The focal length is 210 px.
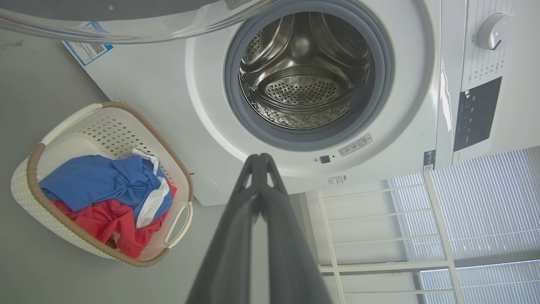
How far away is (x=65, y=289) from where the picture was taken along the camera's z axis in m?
0.371

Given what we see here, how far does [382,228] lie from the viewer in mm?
1576

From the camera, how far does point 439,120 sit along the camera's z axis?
1.399 feet

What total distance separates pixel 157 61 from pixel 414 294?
1991 millimetres

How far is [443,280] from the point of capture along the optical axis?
4.291ft

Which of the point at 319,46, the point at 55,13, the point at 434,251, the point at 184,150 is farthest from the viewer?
the point at 434,251

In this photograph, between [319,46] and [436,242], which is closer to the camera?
[319,46]

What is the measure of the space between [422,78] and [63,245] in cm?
76.5

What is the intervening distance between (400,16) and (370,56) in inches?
2.93

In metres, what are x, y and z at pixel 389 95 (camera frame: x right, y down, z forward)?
(0.248, -0.105, 0.419)

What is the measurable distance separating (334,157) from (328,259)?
61.65 inches

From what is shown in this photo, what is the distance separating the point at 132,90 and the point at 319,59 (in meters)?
0.589

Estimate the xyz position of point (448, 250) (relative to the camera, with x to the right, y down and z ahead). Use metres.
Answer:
(1.200, 0.687, 1.315)

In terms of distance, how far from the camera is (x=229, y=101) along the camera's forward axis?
0.482 meters

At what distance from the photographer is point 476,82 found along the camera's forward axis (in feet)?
1.245

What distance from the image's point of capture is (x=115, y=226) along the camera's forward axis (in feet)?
1.228

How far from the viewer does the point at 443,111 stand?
0.413 m

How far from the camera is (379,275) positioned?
4.996ft

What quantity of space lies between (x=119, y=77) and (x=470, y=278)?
2.044 meters

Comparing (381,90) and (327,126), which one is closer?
(381,90)

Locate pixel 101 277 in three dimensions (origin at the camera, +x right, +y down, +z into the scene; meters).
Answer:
(-0.361, 0.283, 0.432)

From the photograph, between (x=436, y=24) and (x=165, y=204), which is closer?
(x=436, y=24)

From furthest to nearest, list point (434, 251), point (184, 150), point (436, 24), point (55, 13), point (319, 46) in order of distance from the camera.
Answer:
1. point (434, 251)
2. point (319, 46)
3. point (184, 150)
4. point (436, 24)
5. point (55, 13)
